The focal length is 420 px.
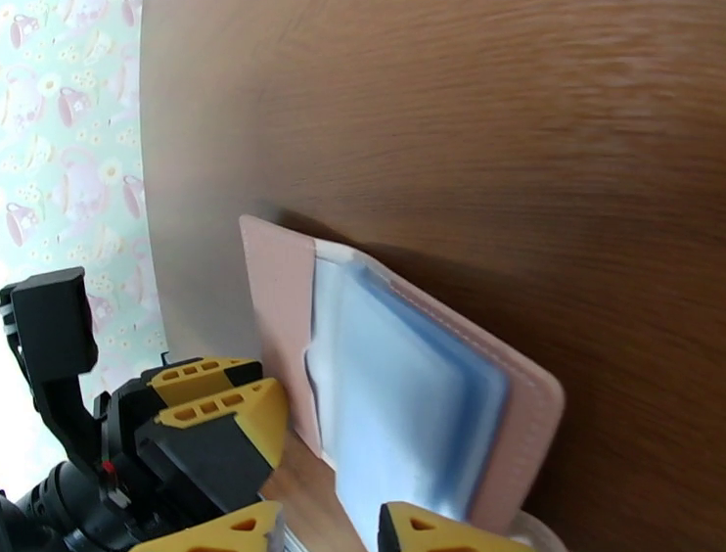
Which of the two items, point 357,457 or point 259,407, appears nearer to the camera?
point 357,457

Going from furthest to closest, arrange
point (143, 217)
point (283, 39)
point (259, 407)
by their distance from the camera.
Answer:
point (143, 217)
point (259, 407)
point (283, 39)

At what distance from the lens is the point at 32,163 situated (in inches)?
16.06

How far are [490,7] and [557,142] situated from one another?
36 millimetres

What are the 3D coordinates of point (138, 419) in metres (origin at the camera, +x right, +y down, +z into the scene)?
(-0.114, 0.072, 0.177)

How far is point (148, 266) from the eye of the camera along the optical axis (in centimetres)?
54.4

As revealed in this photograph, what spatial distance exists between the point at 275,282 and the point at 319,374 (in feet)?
0.145

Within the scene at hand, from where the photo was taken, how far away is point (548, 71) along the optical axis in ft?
0.227

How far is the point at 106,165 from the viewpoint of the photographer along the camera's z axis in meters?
0.478

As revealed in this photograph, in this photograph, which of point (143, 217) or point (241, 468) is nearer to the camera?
point (241, 468)

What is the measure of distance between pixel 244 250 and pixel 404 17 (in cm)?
15.0

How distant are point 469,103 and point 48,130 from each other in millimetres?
589

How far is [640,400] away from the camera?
0.066 metres

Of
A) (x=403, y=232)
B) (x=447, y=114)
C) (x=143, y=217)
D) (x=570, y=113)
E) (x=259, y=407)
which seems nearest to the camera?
(x=570, y=113)

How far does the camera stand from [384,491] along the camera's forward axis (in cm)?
12.9

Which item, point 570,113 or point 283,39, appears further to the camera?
point 283,39

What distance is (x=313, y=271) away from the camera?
0.146 metres

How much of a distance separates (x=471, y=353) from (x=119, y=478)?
0.479 feet

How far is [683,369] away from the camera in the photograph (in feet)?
0.187

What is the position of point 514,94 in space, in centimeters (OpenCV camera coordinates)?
(3.2, -3.9, 7.7)

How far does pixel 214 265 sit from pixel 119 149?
378 mm

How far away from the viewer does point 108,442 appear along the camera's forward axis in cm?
14.3

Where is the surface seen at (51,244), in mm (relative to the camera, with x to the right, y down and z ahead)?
(-436, -52, 449)
